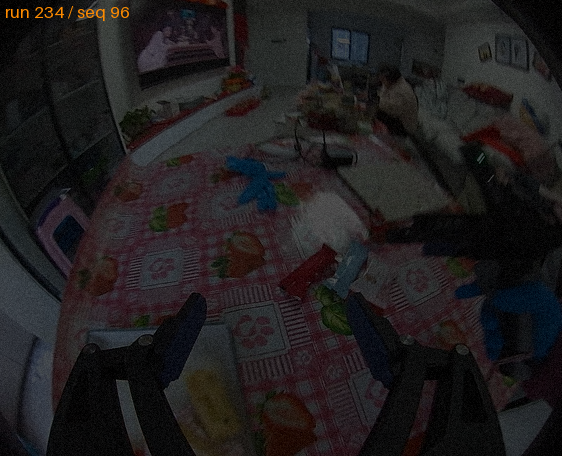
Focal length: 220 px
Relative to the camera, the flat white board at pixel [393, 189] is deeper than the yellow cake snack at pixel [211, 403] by 10.0 inches.
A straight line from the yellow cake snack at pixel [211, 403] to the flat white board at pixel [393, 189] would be 19.1 inches long.
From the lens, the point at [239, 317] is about 9.8 inches away.
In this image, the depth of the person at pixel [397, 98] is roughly 50.3 inches.
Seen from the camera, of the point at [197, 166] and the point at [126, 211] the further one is the point at [197, 166].
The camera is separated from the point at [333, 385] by 7.6 inches.
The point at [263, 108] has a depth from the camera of 107.7 inches.
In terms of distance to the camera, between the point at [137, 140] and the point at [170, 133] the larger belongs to the point at [170, 133].
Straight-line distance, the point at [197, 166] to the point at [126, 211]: 8.3 inches.
